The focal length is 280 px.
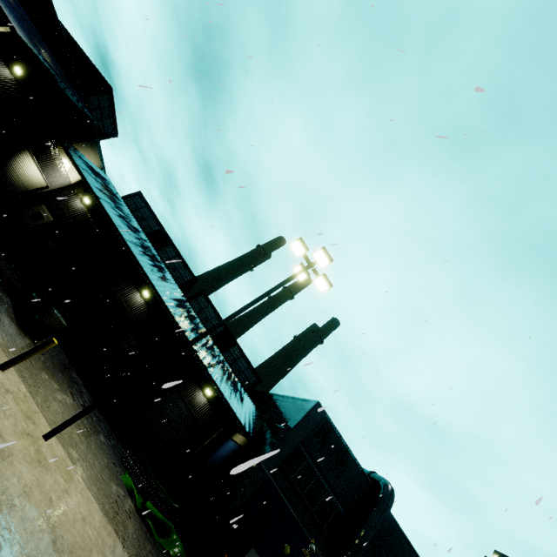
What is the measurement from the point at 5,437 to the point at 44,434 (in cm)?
164

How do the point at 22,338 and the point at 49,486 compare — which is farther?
the point at 22,338

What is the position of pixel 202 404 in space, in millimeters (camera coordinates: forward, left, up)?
(22281, 6093, -10061)

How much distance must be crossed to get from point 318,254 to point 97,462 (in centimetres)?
1097

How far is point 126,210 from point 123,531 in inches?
858

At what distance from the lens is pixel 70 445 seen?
8.58 m

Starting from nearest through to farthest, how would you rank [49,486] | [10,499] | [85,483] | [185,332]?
[10,499]
[49,486]
[85,483]
[185,332]

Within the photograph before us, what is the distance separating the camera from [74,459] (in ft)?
27.0

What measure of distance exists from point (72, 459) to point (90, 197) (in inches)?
861

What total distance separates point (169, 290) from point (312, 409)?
1303 centimetres

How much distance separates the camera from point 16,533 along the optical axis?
168 inches

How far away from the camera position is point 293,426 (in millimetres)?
17234

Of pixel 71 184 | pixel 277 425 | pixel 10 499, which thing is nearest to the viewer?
pixel 10 499

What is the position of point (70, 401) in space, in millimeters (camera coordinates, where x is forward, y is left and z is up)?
(11062, 8245, -4892)

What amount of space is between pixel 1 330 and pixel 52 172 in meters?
17.6

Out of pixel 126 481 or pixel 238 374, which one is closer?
pixel 126 481

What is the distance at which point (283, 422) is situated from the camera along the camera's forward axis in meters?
19.1

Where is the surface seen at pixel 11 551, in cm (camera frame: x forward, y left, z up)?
(400, 383, -392)

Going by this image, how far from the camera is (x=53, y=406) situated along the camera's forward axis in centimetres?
912

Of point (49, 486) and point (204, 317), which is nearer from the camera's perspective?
point (49, 486)

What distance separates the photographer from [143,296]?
74.9 ft

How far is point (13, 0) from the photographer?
17.8 metres

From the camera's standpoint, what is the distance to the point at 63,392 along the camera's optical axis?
1089 centimetres
